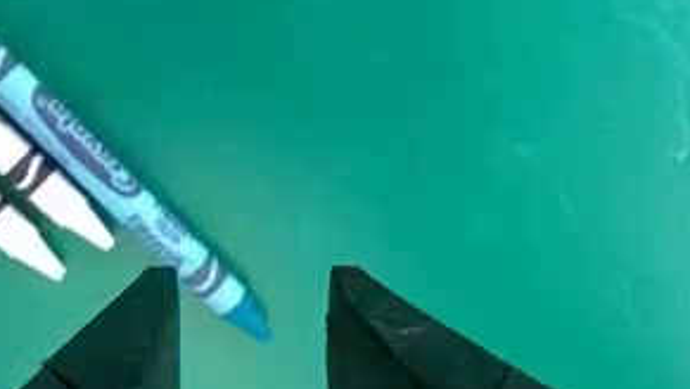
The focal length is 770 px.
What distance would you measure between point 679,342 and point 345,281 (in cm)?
12.0

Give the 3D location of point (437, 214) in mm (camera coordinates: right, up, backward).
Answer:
(19, -4, -173)

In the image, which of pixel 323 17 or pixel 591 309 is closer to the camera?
pixel 323 17

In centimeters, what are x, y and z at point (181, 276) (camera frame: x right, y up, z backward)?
(-3.5, -1.7, -16.0)

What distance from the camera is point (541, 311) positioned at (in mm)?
185

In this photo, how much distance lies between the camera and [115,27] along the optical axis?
14.7 cm

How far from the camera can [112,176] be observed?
15.0 centimetres

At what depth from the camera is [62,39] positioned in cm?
14.6

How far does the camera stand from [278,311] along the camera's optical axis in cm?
17.3

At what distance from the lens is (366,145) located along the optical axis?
0.17 metres

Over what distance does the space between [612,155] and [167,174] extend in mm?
95

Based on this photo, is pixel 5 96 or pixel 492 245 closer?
pixel 5 96

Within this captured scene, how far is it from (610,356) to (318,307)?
69 mm

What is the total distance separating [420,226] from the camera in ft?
0.57

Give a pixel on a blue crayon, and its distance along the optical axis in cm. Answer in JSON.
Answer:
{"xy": [107, 181], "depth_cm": 15.0}

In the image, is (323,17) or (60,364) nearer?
(60,364)

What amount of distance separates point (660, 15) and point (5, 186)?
0.452 feet

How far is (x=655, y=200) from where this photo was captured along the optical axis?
0.18 metres
